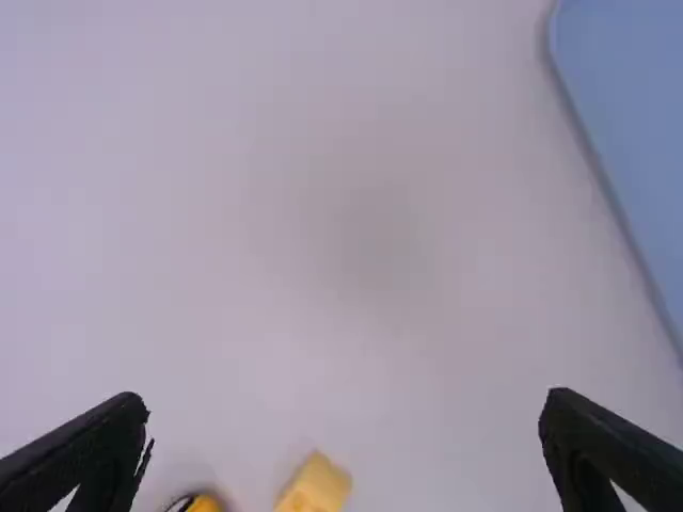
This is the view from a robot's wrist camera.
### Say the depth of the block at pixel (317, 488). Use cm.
Estimated at 27.5 cm.

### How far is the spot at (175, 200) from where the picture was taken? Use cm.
Maybe 27.8 cm.

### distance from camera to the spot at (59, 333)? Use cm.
I'd estimate 29.1 cm.

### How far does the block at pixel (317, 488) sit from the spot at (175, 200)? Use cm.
It comes to 21.3 cm.

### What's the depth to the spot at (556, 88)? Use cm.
Depth: 25.5 cm.

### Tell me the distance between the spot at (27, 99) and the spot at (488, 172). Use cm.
I'd say 31.1 cm.

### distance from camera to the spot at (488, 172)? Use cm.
26.2 cm from the camera.

